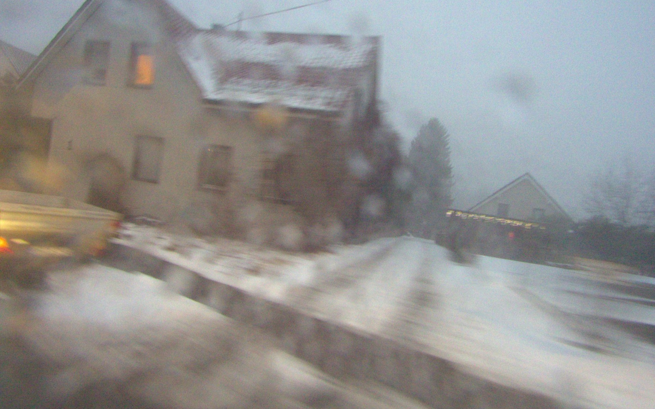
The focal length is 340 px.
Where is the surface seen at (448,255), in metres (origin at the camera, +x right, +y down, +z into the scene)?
(5.29, 1.80, 14.93)

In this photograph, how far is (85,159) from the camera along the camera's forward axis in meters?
12.0

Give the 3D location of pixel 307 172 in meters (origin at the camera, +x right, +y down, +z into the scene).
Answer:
(-0.62, -1.16, 9.91)

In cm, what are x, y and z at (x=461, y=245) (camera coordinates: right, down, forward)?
(526, 122, 1340)

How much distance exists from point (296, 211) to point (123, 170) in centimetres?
634

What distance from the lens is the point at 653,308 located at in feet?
27.3

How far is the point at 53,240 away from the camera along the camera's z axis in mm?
5261

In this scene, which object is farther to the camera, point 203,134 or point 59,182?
point 59,182

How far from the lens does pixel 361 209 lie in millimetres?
14991

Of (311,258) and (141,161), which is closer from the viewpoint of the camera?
(311,258)

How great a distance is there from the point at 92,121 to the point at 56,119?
1705mm

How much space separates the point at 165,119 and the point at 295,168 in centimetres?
504

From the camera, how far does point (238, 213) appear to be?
34.5 feet

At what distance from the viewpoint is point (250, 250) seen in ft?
28.1

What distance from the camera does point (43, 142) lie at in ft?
45.6

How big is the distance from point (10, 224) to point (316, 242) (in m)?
6.55

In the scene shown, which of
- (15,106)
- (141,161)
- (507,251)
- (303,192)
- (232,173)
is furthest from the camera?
(507,251)

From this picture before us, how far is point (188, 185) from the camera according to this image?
36.1ft

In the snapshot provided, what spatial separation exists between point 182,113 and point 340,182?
227 inches

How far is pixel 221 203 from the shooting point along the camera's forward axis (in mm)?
10569

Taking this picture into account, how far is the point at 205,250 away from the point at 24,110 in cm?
1308

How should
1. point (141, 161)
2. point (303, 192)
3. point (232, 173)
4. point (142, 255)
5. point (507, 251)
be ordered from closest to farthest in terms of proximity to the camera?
point (142, 255) < point (303, 192) < point (232, 173) < point (141, 161) < point (507, 251)
